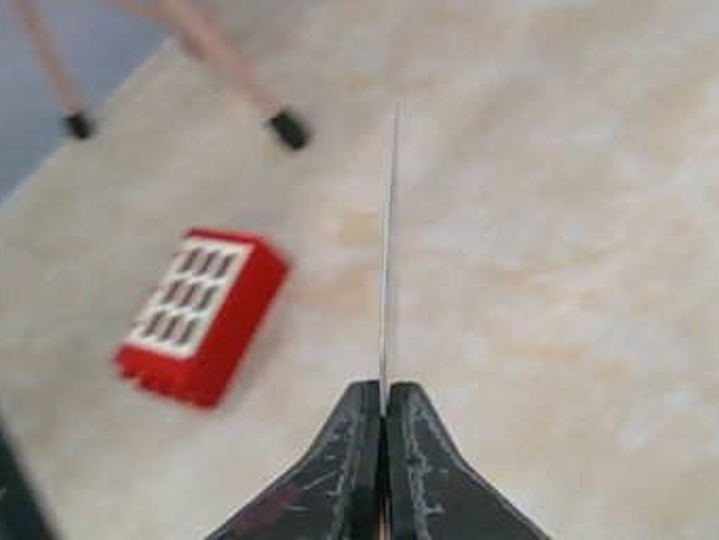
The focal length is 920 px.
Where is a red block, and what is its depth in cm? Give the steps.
Location: (178, 355)
Edges: (159, 392), (246, 236)
Size in the image = sqrt((246 - 159)^2 + (392 - 236)^2) = 179 px
Actual size: about 10.0 cm
Depth = focal length * actual size / size in the image = 920 * 10.0 / 179 = 51.4 cm
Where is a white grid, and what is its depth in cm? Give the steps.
Location: (209, 260)
Edges: (156, 351), (218, 241)
Size in the image = sqrt((218 - 156)^2 + (351 - 241)^2) = 126 px
Actual size: about 7.3 cm
Depth = focal length * actual size / size in the image = 920 * 7.3 / 126 = 53.3 cm
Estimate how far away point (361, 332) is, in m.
0.495
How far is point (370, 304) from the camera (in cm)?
50.3
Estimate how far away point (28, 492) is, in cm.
54.3
